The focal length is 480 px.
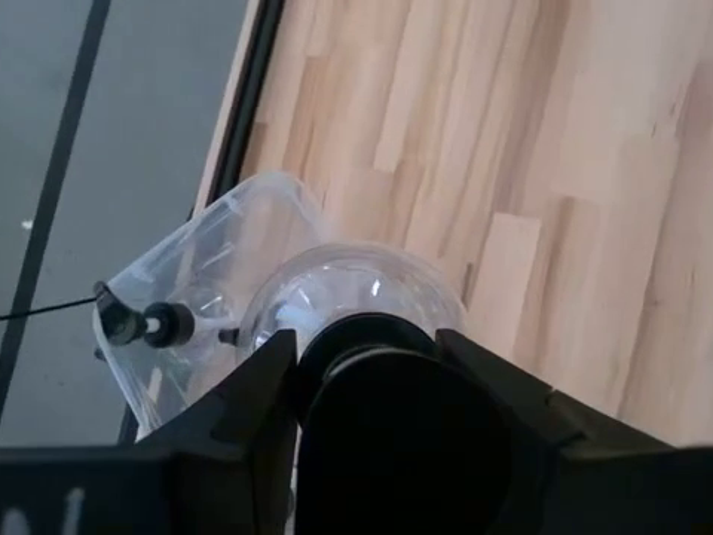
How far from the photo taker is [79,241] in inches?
57.71

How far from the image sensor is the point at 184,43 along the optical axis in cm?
146.9

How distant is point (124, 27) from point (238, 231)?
60.13 inches

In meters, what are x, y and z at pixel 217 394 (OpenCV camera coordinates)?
(-0.021, 0.019, 0.072)

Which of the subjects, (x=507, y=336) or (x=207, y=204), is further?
(x=207, y=204)

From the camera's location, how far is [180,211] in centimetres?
141.6

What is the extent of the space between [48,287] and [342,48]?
1414mm

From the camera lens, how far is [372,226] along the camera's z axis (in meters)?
0.462

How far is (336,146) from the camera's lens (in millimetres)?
476

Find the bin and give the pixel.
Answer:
(241, 245)

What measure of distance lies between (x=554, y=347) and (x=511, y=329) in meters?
0.038

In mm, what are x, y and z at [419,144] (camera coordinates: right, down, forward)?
(59, -116, 462)

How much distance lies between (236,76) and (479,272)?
31.0 centimetres

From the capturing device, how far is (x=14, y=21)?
1591 mm

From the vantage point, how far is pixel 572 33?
44.9cm

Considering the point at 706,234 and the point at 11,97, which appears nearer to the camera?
the point at 706,234

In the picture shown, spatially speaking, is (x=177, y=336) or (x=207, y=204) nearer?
(x=177, y=336)

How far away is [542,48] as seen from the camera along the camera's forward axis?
452 millimetres
